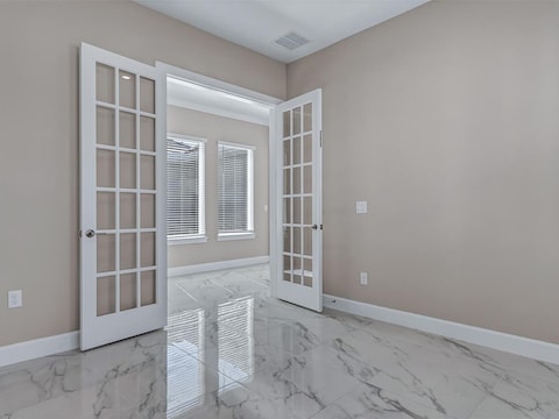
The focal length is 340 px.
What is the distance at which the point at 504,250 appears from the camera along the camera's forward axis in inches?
105

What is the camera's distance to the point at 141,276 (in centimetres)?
303

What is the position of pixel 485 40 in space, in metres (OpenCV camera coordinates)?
(1.64, -1.36, 2.73)

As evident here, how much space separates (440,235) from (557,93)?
4.33ft

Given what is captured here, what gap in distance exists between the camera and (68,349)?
8.63ft

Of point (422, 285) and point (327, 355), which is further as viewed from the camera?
point (422, 285)

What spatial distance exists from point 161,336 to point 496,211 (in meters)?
2.96

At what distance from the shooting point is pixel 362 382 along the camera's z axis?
2160mm

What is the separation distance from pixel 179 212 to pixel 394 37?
4130 mm

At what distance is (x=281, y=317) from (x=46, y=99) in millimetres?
2796

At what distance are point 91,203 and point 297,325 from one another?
2.10m

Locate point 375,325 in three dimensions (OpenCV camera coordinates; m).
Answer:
(0.91, 1.11, 3.25)

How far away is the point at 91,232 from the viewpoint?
8.74 ft

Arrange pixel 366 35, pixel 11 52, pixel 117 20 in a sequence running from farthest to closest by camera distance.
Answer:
1. pixel 366 35
2. pixel 117 20
3. pixel 11 52

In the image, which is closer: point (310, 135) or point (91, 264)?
point (91, 264)

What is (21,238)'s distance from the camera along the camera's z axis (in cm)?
246

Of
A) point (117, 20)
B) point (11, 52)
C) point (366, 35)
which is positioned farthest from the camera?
point (366, 35)

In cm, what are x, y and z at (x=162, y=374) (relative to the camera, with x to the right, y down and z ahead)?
(-79, 111, 228)

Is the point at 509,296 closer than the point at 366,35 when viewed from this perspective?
Yes

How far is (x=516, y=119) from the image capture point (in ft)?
8.46

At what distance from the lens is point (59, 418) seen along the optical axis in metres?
1.79

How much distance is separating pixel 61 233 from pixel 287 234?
7.66 feet

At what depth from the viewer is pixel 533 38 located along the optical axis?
8.20 ft
